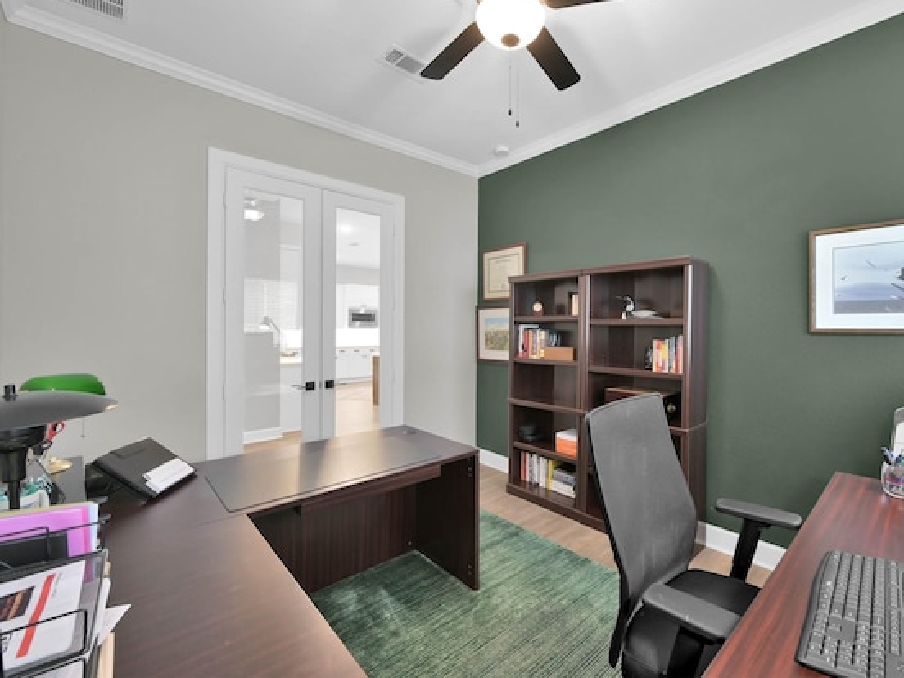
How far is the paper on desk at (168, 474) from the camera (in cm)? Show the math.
Edge pixels: (146, 487), (188, 463)
True size: about 17.7 cm
Size in the image = sqrt((188 - 146)^2 + (487 - 463)^2) = 48 px
Focal length: about 430 px
Depth = focal length * true size / size in the image = 430 * 17.7 / 48 = 158.6 cm
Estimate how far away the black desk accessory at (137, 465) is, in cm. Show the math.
Edge pixels: (92, 463), (194, 473)
True size: about 37.7 cm
Size in the image = sqrt((194 - 92)^2 + (473 - 463)^2) = 102 px
Depth = focal length * true size / size in the image = 430 * 37.7 / 102 = 158.9 cm
